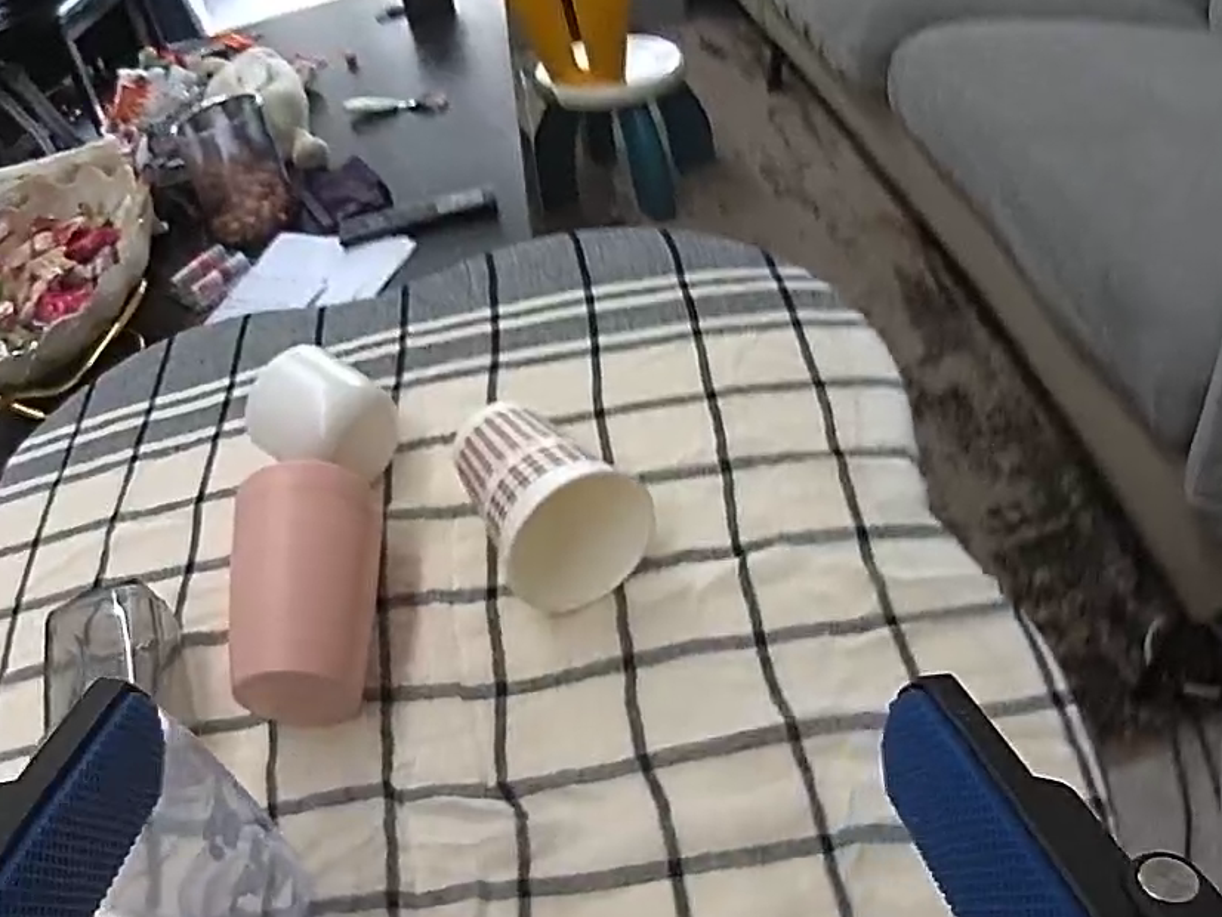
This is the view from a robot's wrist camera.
The pink cup at x=306, y=519 narrower than 13 cm? Return JSON. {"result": true}
Assuming the camera doesn't move, which way should the pink cup at x=306, y=519 be pushed sideways so it sits in the horizontal centre of the image? Return JSON. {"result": "right"}
which direction does the white cup at x=315, y=405 have to move sideways to be centered in the pic? Return JSON. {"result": "right"}
